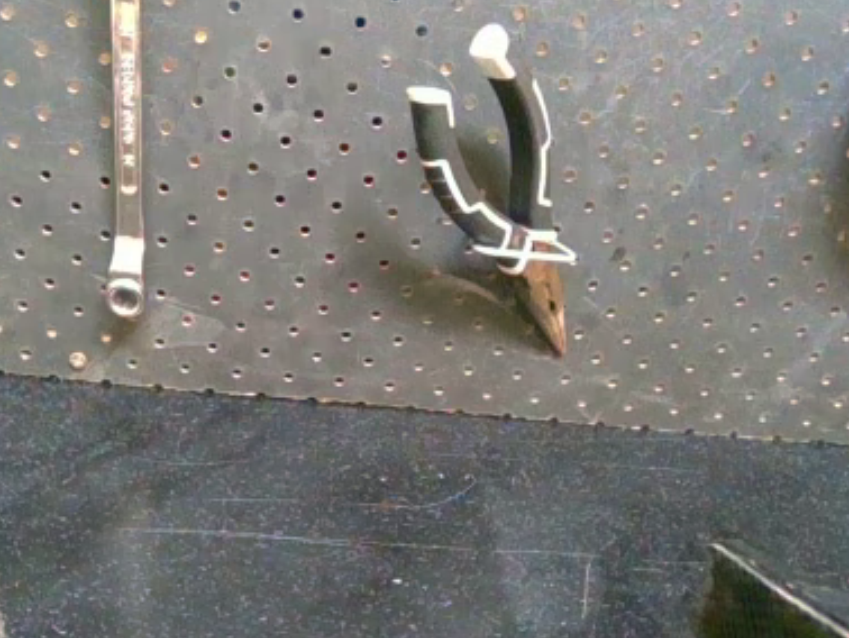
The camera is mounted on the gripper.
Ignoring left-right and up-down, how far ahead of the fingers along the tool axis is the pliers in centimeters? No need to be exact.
~22 cm
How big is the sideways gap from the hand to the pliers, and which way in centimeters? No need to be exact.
6 cm to the right
